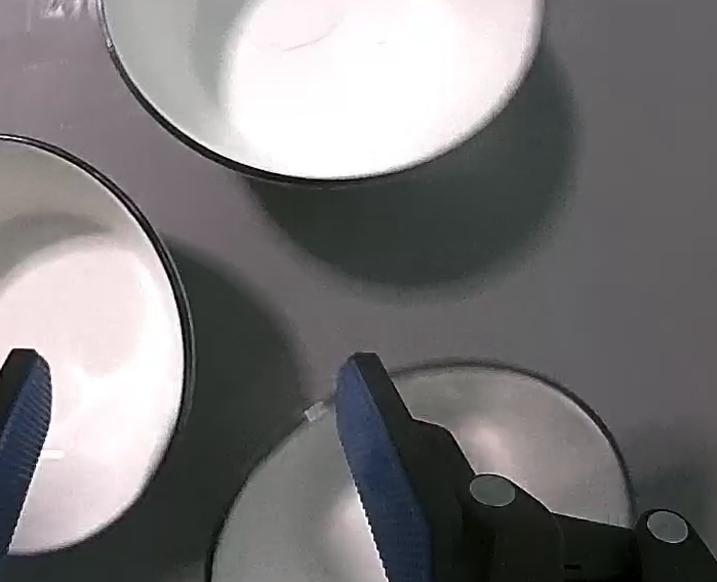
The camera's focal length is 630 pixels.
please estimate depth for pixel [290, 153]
Looks like 18.7 cm.
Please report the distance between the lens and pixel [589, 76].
It's about 20.6 cm away.
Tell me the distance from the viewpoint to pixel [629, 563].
7.9 cm, roughly.
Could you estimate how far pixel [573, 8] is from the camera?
The depth is 20.4 cm.
